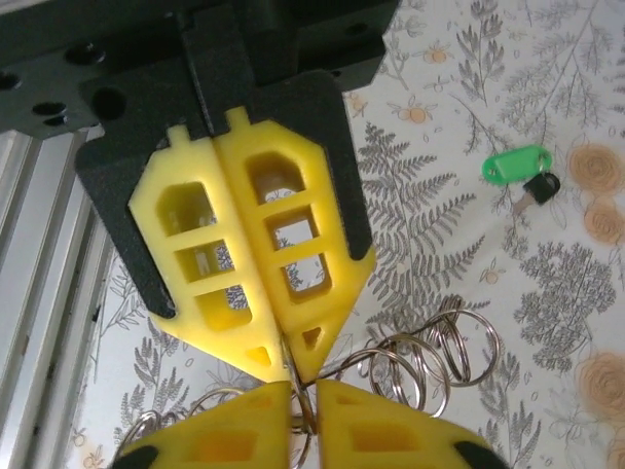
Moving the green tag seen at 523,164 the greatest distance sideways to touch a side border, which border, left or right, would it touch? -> left
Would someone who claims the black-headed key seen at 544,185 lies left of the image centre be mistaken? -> yes
